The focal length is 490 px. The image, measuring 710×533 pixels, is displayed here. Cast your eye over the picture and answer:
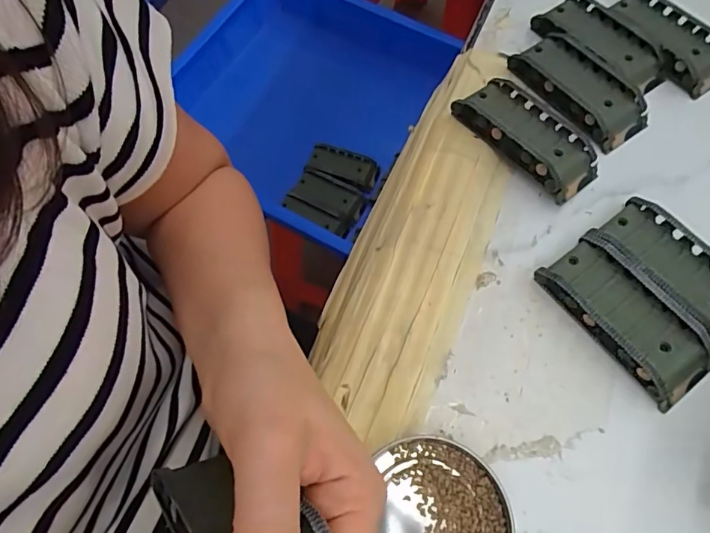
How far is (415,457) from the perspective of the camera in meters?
0.255

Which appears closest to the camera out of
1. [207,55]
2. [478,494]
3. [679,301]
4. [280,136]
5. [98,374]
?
[98,374]

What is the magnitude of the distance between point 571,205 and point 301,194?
0.402 metres

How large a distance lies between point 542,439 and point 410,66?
0.630 m

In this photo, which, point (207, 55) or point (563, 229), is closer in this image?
point (563, 229)

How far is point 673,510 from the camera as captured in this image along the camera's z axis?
24.7 cm

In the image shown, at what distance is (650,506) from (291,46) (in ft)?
2.526

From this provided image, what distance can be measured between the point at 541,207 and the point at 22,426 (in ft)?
0.983

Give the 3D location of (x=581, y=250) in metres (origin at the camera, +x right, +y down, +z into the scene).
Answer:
(0.136, -0.010, 0.295)

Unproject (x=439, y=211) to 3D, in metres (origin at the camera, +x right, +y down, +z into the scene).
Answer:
(0.053, -0.034, 0.308)

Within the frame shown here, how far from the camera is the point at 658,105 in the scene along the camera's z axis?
35.4 cm

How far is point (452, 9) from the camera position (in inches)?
53.79

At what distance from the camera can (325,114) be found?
85.9 centimetres

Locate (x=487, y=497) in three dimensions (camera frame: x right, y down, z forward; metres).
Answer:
(0.066, 0.115, 0.244)

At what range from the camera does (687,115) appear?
354mm

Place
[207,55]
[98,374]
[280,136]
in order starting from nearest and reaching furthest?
[98,374] < [207,55] < [280,136]

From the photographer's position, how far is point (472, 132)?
335 millimetres

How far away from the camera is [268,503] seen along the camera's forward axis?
0.152 meters

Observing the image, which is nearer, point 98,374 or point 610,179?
point 98,374

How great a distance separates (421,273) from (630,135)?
185 millimetres

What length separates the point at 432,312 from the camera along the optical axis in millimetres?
284

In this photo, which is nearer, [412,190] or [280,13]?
[412,190]

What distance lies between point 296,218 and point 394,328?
1.072 ft
